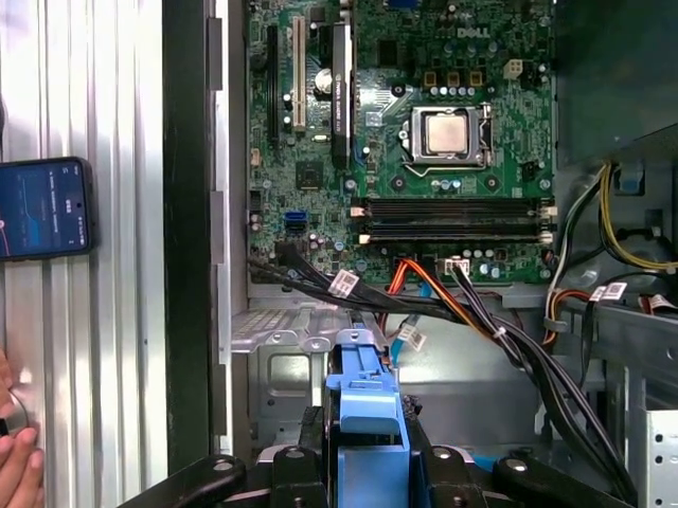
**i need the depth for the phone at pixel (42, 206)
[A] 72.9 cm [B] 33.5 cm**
B

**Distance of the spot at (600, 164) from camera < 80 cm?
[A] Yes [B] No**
A

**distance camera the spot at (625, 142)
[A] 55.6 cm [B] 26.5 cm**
B

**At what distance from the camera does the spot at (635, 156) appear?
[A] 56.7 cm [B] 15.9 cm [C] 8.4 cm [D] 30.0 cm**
D

